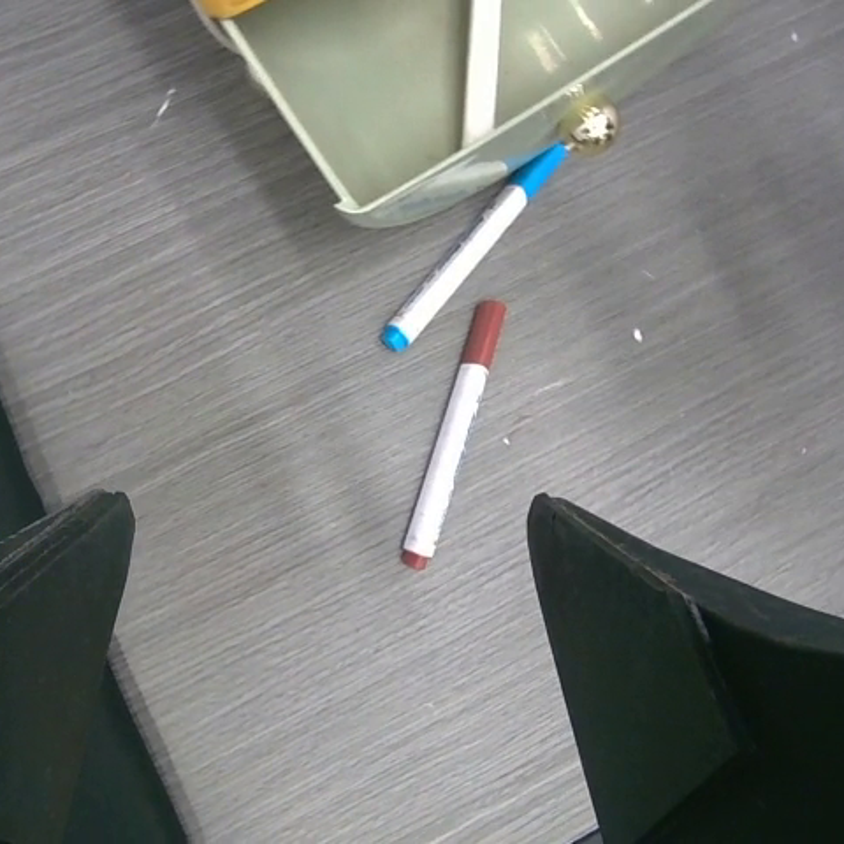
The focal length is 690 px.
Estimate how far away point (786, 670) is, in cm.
6.4
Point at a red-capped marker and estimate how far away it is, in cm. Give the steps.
Location: (435, 496)
Edges: (413, 566), (495, 301)
Size in pixels = sqrt((495 - 413)^2 + (566 - 301)^2) = 277 px
True size ≈ 12.1 cm
Depth = focal length * true size / size in pixels = 690 * 12.1 / 277 = 30.1 cm
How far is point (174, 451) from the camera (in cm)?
29.8
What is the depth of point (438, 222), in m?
0.314
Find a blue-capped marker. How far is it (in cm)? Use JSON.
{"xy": [422, 306], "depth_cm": 30.3}
